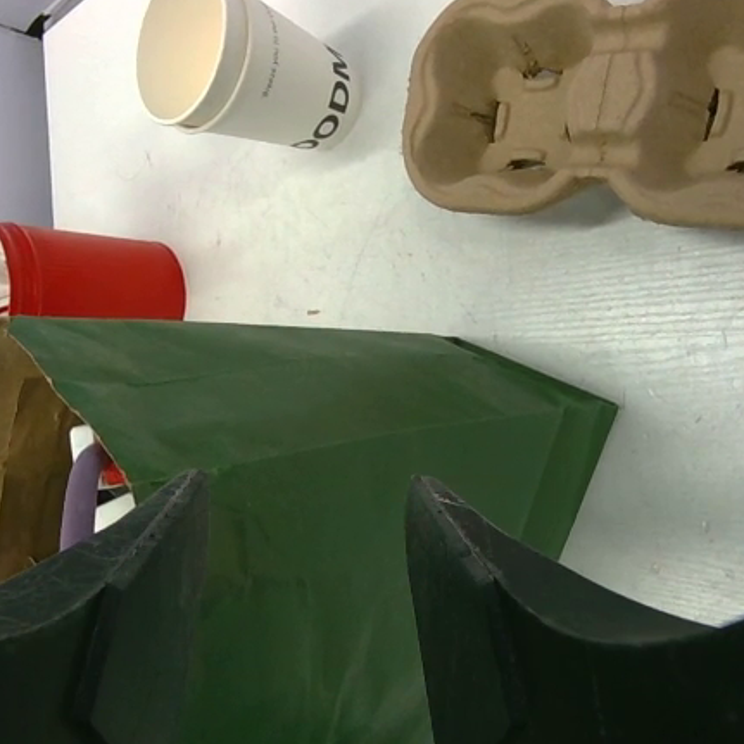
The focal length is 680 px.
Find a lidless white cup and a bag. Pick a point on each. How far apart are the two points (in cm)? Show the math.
Lidless white cup: at (226, 68), depth ~ 36.0 cm
Bag: at (311, 427), depth ~ 21.3 cm
Offset across the image ~ 19.2 cm
Depth offset = 36.0 - 21.3 = 14.7 cm
Total distance = sqrt(offset across the image**2 + depth offset**2) = sqrt(19.2**2 + 14.7**2) = 24.2 cm
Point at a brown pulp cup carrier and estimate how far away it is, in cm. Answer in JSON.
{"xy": [718, 107], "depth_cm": 29.5}
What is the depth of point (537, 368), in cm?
37.4
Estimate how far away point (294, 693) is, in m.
0.21
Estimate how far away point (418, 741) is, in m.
0.31
